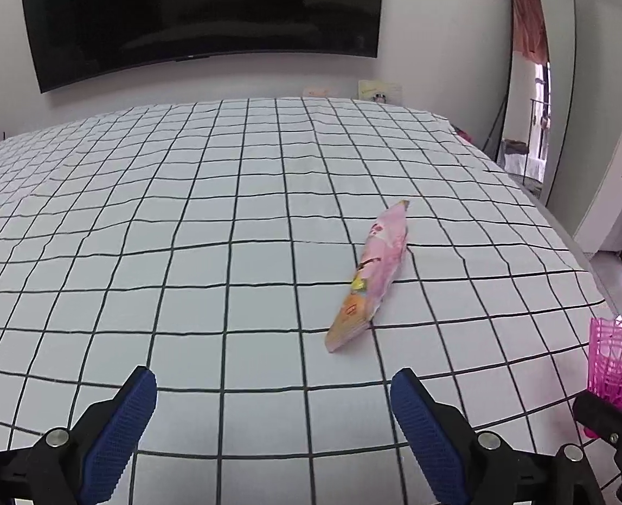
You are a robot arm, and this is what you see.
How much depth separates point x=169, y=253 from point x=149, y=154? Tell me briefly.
Approximately 13.4 cm.
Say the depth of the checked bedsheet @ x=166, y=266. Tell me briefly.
Approximately 23.4 cm.
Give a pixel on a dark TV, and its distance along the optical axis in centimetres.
x=198, y=0, 90.0 cm
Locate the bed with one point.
x=166, y=298
